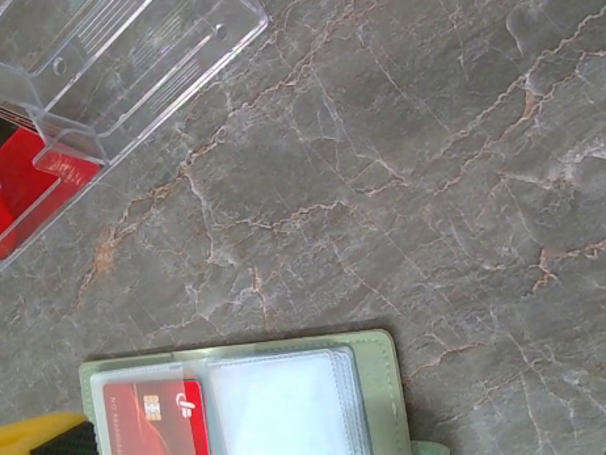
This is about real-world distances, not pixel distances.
Between the spot at pixel (442, 126) and the spot at pixel (294, 378), how far is it?
Answer:
10.8 cm
Between the spot at pixel (516, 91) and the spot at pixel (116, 387), how far is it?
Answer:
20.5 cm
Between the spot at pixel (133, 222) and the spot at pixel (146, 289), how far is it?
Answer:
3.1 cm
I need to know: is the spot at pixel (442, 126) over 8 cm from the camera? True or false?
Answer:
true
